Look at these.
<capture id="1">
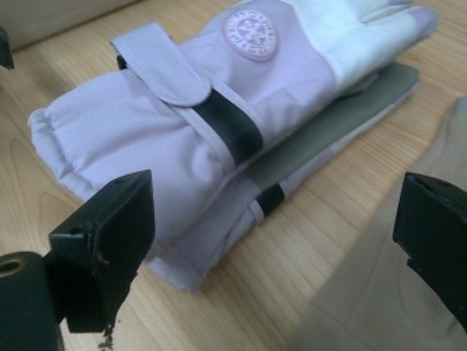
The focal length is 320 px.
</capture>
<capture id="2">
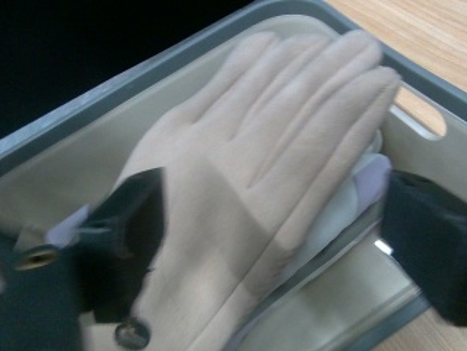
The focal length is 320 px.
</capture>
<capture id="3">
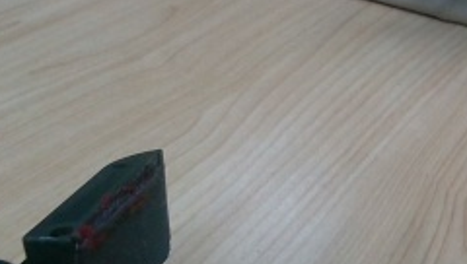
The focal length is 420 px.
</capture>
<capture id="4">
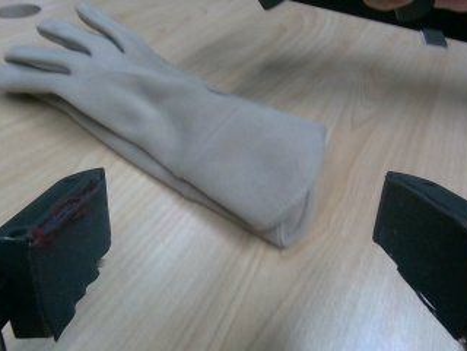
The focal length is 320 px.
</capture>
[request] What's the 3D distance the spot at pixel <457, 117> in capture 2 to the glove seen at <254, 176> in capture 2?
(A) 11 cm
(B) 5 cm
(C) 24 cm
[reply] A
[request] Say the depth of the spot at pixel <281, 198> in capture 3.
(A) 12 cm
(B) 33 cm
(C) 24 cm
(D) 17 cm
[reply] D
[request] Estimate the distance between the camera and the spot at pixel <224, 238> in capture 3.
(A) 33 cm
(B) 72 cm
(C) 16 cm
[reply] C
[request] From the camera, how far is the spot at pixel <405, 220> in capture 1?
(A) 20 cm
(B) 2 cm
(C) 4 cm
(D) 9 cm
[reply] D
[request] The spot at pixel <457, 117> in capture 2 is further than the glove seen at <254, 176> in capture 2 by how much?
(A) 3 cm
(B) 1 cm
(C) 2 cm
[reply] A
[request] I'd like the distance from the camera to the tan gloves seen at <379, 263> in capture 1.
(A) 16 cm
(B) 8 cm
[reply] A
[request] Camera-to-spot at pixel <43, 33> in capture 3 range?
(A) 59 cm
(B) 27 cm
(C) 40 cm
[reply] B
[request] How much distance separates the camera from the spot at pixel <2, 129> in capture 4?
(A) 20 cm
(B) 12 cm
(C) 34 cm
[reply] A
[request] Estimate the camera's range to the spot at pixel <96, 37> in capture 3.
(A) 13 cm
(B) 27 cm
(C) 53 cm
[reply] B
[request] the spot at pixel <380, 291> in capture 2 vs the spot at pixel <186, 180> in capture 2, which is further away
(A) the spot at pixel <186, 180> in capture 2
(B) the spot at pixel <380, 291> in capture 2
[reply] B
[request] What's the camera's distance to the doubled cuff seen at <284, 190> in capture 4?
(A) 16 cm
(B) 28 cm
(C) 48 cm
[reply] A
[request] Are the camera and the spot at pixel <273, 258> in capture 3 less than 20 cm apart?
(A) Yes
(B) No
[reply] A
